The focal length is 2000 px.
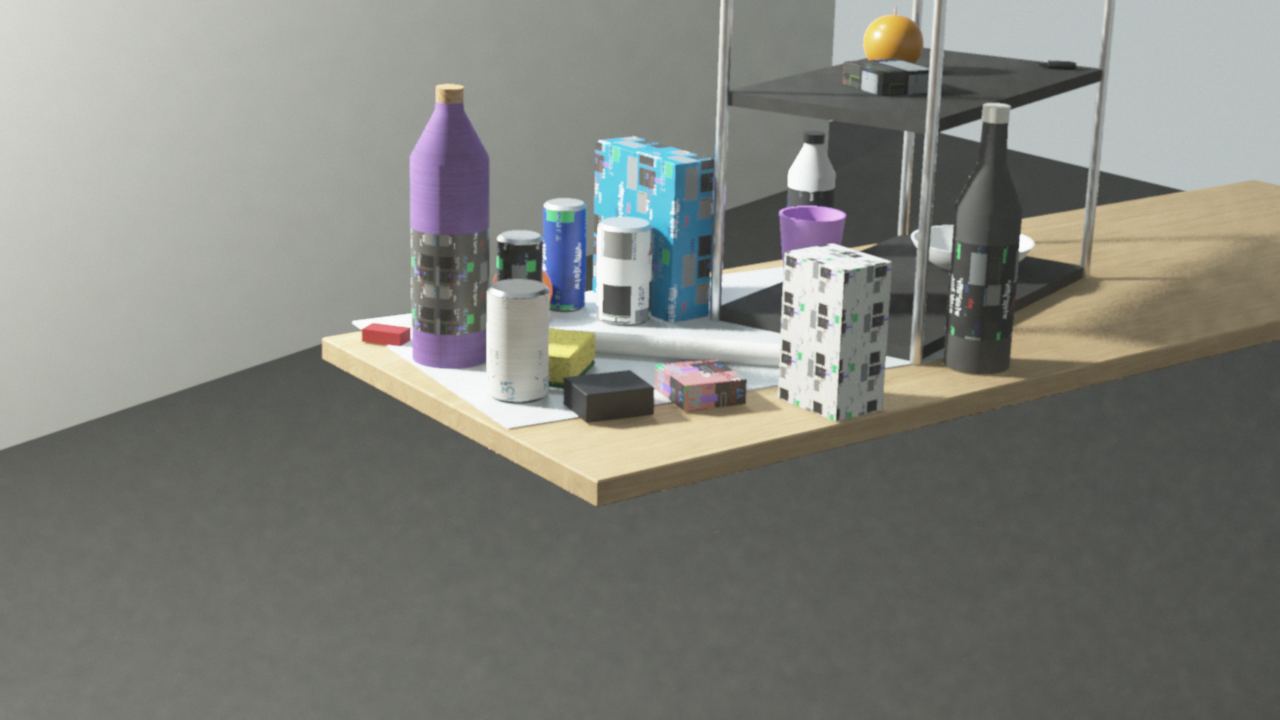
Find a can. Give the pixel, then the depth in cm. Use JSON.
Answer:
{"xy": [565, 253], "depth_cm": 244.5}

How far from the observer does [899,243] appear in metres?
2.787

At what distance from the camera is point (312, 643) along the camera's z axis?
357.6 centimetres

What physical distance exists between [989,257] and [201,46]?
116.97 inches

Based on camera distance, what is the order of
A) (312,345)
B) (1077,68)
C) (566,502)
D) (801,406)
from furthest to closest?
(312,345) > (566,502) > (1077,68) > (801,406)

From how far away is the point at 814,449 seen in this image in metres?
2.089

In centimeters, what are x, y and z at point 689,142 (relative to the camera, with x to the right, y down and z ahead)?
(16.5, -72.4, 664.5)

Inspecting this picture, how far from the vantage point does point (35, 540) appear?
399.3cm

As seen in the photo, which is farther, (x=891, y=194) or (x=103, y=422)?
(x=891, y=194)

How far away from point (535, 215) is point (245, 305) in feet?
3.978

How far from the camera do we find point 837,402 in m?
2.101

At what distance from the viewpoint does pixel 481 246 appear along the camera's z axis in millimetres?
2219

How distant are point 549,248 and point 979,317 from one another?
53.9 centimetres

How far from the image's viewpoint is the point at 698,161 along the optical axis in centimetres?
239.9

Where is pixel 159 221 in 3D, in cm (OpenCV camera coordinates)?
(-114.3, -32.9, 474.9)

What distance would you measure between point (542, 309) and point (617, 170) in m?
0.414

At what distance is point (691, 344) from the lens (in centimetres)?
228.2
